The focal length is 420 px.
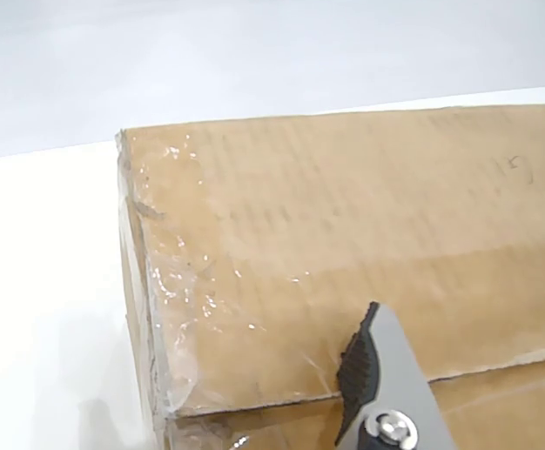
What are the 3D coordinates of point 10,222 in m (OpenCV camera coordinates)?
(-0.208, -0.007, 0.301)

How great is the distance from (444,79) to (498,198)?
1.935 m

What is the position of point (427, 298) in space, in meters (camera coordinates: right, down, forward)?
(0.050, 0.025, 0.154)

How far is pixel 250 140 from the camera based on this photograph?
179 millimetres

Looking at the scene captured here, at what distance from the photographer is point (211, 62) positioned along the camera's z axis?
5.649 feet

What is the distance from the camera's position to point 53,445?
212 millimetres

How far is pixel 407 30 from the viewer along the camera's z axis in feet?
7.148

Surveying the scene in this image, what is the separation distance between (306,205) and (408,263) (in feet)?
0.130

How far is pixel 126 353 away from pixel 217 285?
0.546 ft

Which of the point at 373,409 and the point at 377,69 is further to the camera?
the point at 377,69

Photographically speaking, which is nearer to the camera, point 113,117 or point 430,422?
point 430,422

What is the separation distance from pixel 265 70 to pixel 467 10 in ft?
4.068

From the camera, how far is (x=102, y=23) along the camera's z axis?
1757mm

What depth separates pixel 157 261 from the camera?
5.10 inches

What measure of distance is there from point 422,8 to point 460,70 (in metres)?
0.506

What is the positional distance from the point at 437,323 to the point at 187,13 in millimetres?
2059

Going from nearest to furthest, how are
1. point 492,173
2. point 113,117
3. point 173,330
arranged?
point 173,330 → point 492,173 → point 113,117

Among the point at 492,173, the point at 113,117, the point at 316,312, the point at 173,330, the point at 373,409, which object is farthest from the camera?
the point at 113,117

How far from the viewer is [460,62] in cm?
208.5

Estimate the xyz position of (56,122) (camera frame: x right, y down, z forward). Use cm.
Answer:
(-71.0, -36.0, 132.8)

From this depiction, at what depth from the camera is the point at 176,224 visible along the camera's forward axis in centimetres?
14.2

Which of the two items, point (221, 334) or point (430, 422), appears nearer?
point (430, 422)

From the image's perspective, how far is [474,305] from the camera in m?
0.158
